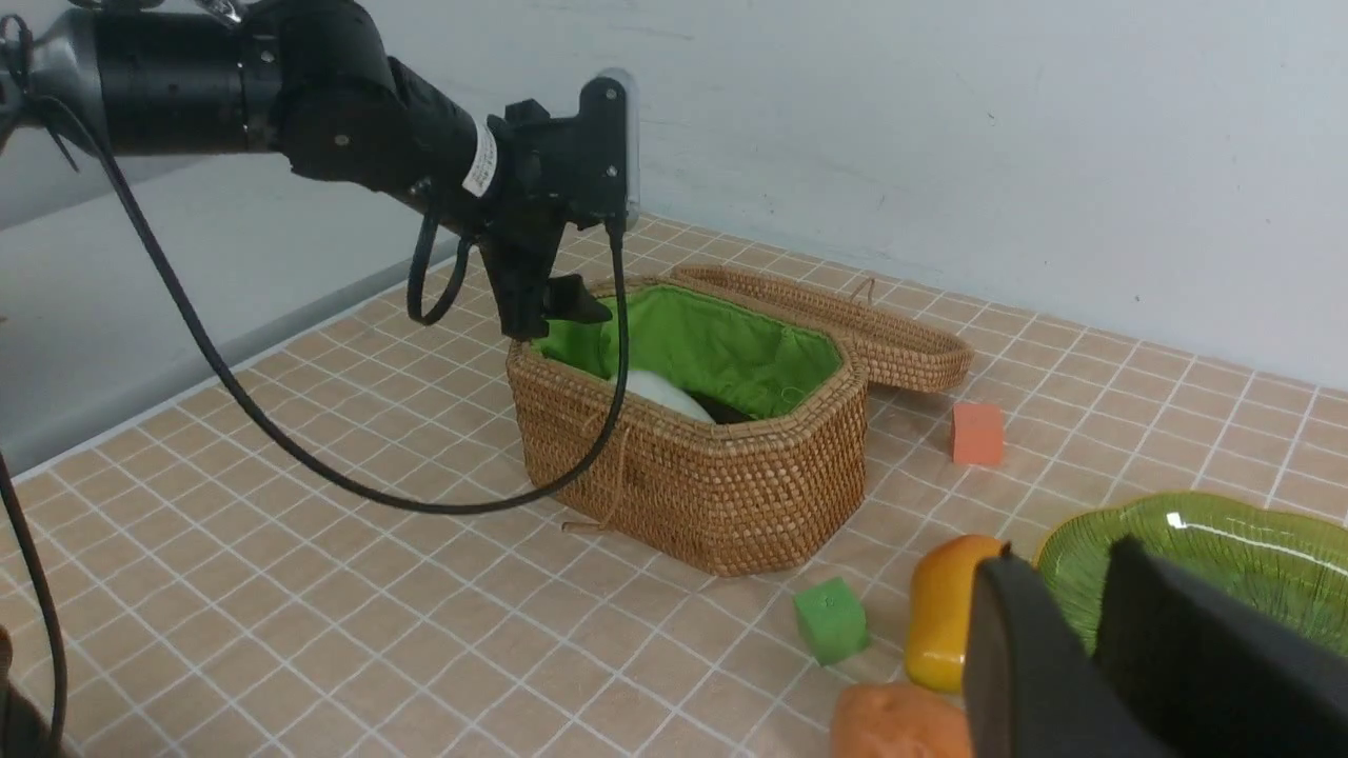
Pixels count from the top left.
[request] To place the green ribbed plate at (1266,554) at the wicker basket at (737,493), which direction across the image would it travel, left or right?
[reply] Left.
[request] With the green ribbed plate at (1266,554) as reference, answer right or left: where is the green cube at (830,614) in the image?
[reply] Left.
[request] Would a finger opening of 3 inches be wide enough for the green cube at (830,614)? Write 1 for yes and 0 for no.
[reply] 1
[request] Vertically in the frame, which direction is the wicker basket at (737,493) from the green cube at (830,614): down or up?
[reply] Up.
